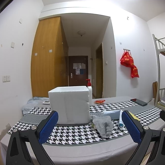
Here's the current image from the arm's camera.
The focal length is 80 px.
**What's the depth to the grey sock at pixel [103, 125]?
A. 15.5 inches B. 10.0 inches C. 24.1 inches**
B

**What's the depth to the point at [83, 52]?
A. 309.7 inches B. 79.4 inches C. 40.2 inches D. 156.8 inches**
D

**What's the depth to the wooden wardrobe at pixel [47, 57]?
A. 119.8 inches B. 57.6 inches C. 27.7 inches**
B

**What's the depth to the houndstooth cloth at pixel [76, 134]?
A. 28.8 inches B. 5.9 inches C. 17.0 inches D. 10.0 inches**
D

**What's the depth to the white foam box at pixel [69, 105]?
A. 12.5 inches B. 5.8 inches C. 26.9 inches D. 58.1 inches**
A

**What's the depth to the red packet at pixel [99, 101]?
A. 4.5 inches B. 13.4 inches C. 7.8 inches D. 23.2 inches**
D

